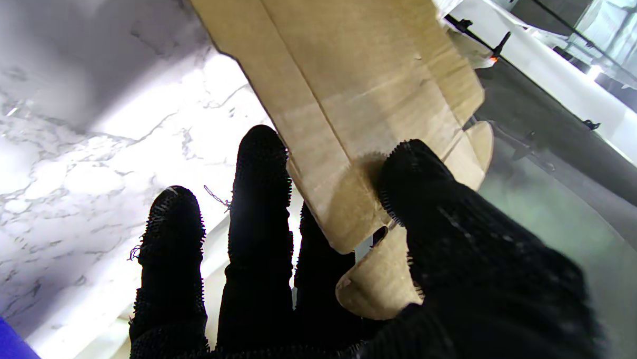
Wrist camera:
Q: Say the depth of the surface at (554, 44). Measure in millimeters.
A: 1744 mm from the camera.
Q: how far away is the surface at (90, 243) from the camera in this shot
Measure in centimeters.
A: About 19.7 cm from the camera.
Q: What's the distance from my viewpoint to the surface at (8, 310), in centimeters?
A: The surface at (8, 310) sits about 17.5 cm away.
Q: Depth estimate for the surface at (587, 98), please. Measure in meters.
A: I'd estimate 1.633 m.
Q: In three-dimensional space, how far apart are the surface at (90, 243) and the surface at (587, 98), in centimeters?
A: That's roughly 227.3 cm.
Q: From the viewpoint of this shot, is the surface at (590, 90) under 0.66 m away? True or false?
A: false
